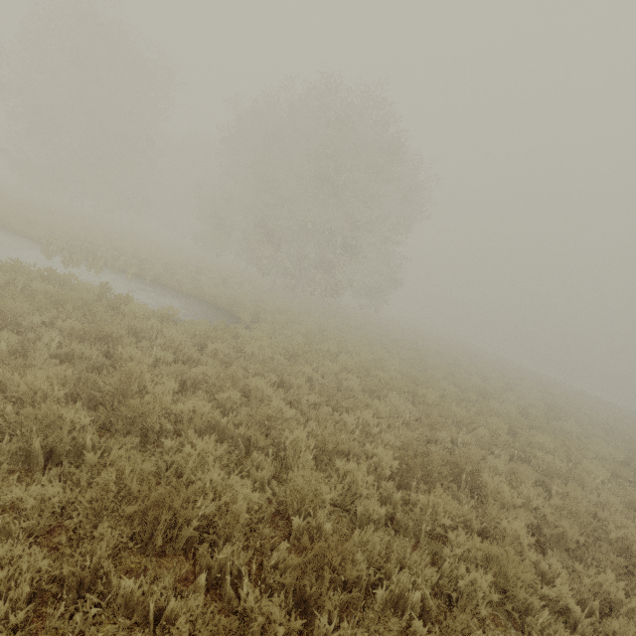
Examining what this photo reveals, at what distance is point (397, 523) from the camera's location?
4516 millimetres

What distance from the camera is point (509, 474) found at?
664 centimetres

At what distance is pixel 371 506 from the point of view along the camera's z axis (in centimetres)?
424

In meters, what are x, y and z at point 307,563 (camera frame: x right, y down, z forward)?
(-0.10, 2.25, 2.91)

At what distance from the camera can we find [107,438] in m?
4.19

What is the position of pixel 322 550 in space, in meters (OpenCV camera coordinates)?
(0.04, 2.16, 2.96)

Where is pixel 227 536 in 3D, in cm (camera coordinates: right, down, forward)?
(-92, 220, 320)

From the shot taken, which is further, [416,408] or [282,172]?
[282,172]

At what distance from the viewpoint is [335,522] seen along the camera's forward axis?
12.5 feet

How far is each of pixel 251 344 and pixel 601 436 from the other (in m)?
16.4

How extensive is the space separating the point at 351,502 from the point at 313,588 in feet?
6.22

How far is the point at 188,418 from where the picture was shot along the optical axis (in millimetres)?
4848

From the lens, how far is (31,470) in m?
3.42

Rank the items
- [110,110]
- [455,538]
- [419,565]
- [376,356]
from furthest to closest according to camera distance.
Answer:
[110,110], [376,356], [455,538], [419,565]

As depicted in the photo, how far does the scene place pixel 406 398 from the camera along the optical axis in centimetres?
931

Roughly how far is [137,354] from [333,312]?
19.7 meters

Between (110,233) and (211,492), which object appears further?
(110,233)

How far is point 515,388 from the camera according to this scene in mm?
19625

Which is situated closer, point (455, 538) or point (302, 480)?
point (302, 480)

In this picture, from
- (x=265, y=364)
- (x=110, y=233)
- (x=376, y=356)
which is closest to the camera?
(x=265, y=364)

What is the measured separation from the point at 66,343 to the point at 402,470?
6398 mm
